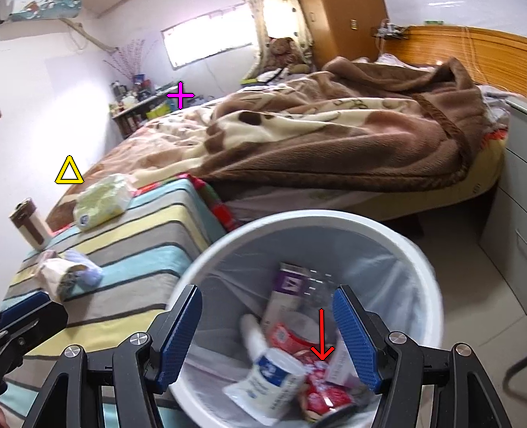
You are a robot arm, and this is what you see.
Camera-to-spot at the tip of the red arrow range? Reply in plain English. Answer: Relative to the camera, the spot at the tip of the red arrow sits at a depth of 21.6 centimeters.
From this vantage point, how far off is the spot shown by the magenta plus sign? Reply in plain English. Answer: Measured from the camera, the spot shown by the magenta plus sign is 222.4 centimeters away.
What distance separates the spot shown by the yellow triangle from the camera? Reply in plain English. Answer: The distance between the lens and the spot shown by the yellow triangle is 141.4 centimeters.
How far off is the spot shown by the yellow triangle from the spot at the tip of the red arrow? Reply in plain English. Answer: A straight line from the spot at the tip of the red arrow to the spot shown by the yellow triangle would be 202.3 centimeters long.
